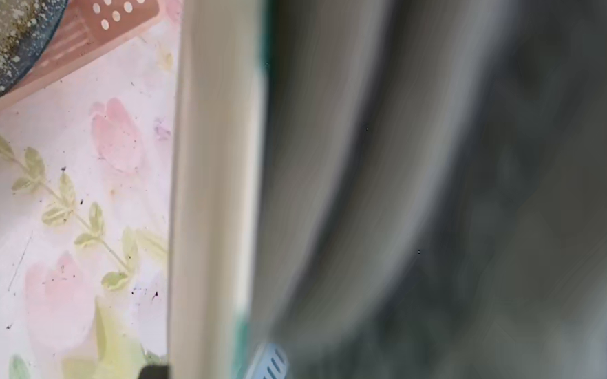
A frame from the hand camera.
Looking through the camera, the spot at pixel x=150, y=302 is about 38.4 cm away.
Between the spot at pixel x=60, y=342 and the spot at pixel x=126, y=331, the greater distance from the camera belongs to the spot at pixel x=126, y=331.
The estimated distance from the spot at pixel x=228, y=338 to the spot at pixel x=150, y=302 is 34.6 cm.
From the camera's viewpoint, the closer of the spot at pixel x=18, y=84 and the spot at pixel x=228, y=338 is the spot at pixel x=228, y=338.
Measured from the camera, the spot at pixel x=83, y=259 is 33.4 cm away.
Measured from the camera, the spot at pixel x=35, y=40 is 30.8 cm away.
